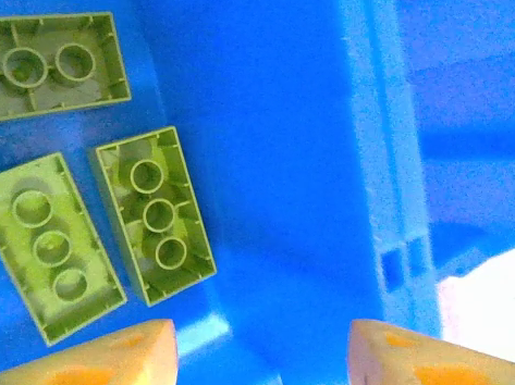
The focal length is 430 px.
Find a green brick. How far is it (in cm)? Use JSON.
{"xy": [28, 206], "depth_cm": 15.1}
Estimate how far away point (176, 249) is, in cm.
17.5
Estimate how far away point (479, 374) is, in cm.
6.7
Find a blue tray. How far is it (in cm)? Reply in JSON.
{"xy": [292, 33], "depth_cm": 11.2}
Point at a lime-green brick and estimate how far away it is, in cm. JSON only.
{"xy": [142, 176], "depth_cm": 17.1}
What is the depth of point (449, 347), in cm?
7.4
